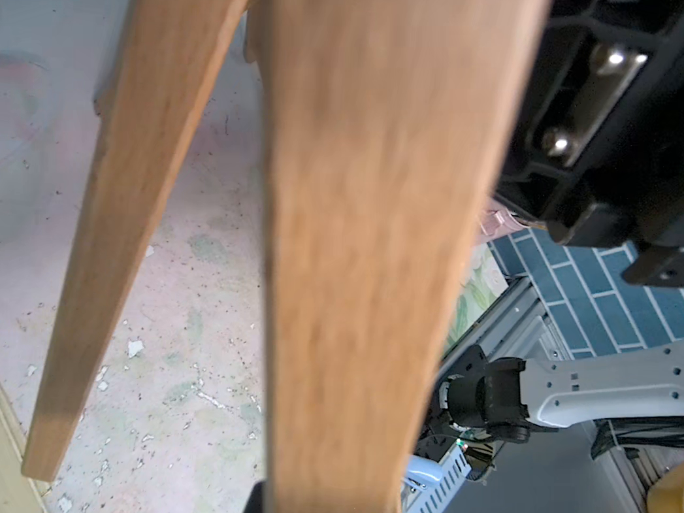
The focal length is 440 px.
Along the camera's viewing axis, the spot at pixel (601, 19) is 83 mm out.
Of the spot at pixel (57, 77) and the spot at pixel (32, 362), the shallower in depth is the spot at pixel (32, 362).
Along the camera's viewing axis, the spot at pixel (639, 366) is 427 mm out.
In the real scene, the spot at pixel (198, 494) and the spot at pixel (601, 19) are separated by 468 mm, point to point.
The camera sees the spot at pixel (668, 82) at a depth of 87 mm.
